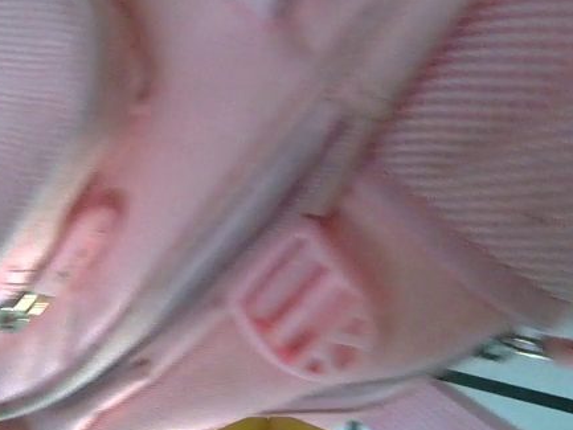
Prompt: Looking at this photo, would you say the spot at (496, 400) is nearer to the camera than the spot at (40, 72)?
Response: Nope

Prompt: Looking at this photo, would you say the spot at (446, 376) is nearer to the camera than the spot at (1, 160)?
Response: Nope

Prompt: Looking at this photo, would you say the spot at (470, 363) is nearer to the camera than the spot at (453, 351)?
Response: Nope

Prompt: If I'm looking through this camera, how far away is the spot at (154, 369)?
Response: The camera's distance to the spot at (154, 369) comes out to 14.2 cm.

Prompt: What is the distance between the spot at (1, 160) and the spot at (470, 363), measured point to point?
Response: From the spot at (1, 160) to the spot at (470, 363) it is 14.3 cm.

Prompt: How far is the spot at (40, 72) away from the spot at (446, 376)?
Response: The distance from the spot at (40, 72) to the spot at (446, 376) is 14.2 cm.

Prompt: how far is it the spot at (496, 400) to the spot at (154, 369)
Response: In the real scene, the spot at (496, 400) and the spot at (154, 369) are separated by 10.1 cm, point to point.

